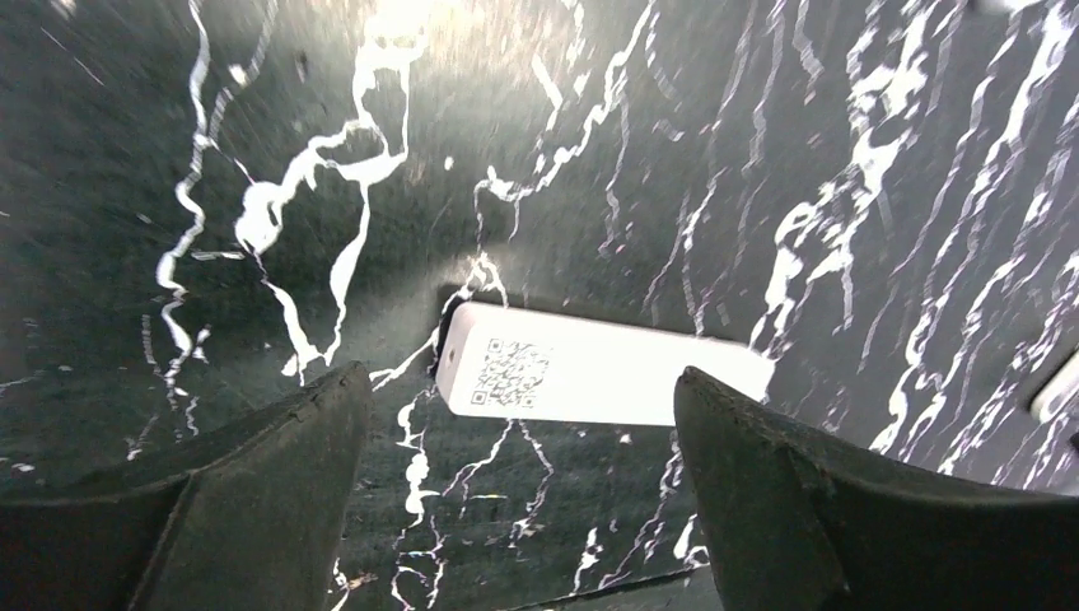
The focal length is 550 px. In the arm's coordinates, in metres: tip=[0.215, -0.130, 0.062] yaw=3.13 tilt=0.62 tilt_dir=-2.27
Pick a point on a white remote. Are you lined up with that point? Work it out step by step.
White remote: pixel (533, 365)
Spot straight below the gripper: (478, 326)
Error right in the picture ≈ 0.019 m
Error up in the picture ≈ -0.019 m
Picture right, in the arm's axes = (cos(yaw), sin(yaw)) = (cos(3.13), sin(3.13)) = (-1.000, 0.012)
Picture up, in the arm's axes = (-sin(yaw), cos(yaw)) = (-0.012, -1.000)
Move = error right × picture right + error up × picture up = 0.019 × (-1.000, 0.012) + (-0.019) × (-0.012, -1.000) = (-0.019, 0.019) m
New position = tip + move = (0.215, -0.130) + (-0.019, 0.019) = (0.196, -0.111) m
Distance to move = √((-0.019)² + 0.019²) = 0.027 m
Lined up (within 0.02 m)? 0.027 ≥ 0.02, so no
